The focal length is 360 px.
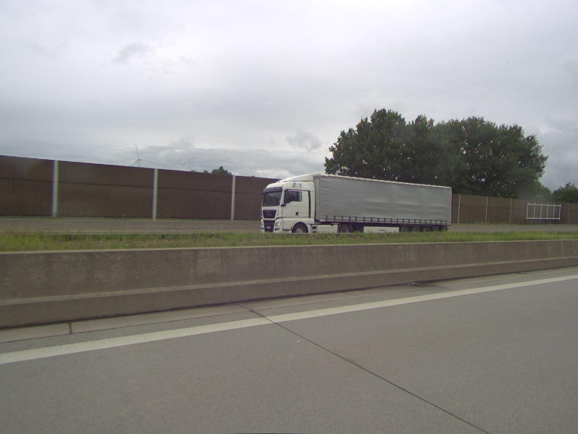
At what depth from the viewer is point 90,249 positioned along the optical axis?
17.1 ft

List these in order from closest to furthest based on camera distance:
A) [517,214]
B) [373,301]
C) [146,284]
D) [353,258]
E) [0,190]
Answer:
[146,284], [373,301], [353,258], [0,190], [517,214]

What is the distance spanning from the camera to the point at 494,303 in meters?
6.64

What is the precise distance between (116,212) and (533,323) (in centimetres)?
2346

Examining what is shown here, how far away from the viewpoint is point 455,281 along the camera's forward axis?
8.78 metres

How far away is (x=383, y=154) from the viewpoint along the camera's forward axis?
151 ft

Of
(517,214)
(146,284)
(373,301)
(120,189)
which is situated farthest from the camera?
(517,214)

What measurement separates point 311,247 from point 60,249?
4562 millimetres

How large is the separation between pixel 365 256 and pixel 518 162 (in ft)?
204

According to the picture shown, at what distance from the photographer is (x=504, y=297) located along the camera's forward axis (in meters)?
7.18

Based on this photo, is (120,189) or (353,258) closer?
(353,258)

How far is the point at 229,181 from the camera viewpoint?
2776 cm

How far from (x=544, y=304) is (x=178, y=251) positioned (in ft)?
21.8

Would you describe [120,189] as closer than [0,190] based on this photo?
No

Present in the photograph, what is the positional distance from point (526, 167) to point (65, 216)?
59.6m

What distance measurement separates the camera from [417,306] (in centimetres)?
622

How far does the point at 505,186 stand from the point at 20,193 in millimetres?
65323

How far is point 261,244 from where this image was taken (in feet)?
22.4

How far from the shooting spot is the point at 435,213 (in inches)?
1139

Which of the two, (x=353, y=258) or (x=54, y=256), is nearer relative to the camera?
(x=54, y=256)

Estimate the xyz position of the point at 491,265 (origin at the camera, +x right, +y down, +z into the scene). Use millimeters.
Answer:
(6188, 1425, 11257)

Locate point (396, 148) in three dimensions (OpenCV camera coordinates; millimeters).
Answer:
(13338, -8228, 45305)

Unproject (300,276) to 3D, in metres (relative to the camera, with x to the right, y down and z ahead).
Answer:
(0.23, 1.17, 7.25)
